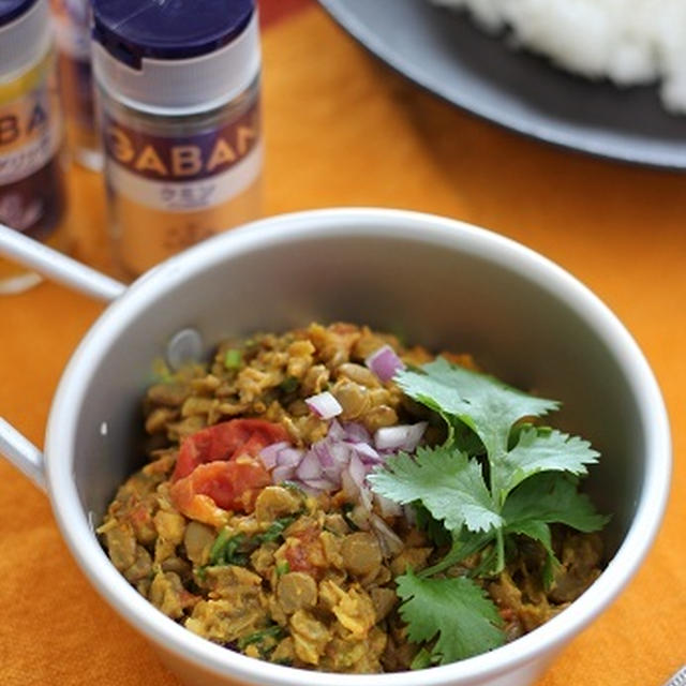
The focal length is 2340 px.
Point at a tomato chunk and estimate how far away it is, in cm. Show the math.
Position in the image: (226, 443)
Endpoints: (177, 460), (281, 426)
Span in pixels = √((281 - 177)² + (460 - 426)²) = 109 px
Physical span ≈ 2.4 cm
Distance = focal length × physical span / span in pixels = 2340 × 2.4 / 109 = 51.5 cm
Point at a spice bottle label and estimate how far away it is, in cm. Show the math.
Position in the image: (183, 164)
Endpoints: (107, 170), (262, 155)
Span in pixels = √((262 - 107)² + (170 - 155)²) = 156 px
Physical span ≈ 3.7 cm
Distance = focal length × physical span / span in pixels = 2340 × 3.7 / 156 = 55.5 cm
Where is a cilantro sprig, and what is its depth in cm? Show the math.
Position in the image: (480, 500)
Endpoints: (450, 660), (502, 382)
Span in pixels = √((502 - 450)² + (660 - 382)²) = 283 px
Physical span ≈ 5.9 cm
Distance = focal length × physical span / span in pixels = 2340 × 5.9 / 283 = 48.8 cm
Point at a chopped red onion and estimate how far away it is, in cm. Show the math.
Position in the image: (343, 464)
Endpoints: (266, 464), (416, 445)
Span in pixels = √((416 - 266)² + (464 - 445)²) = 151 px
Physical span ≈ 3.2 cm
Distance = focal length × physical span / span in pixels = 2340 × 3.2 / 151 = 49.6 cm
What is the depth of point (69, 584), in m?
0.532
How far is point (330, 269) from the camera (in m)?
0.541
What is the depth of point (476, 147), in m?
0.628
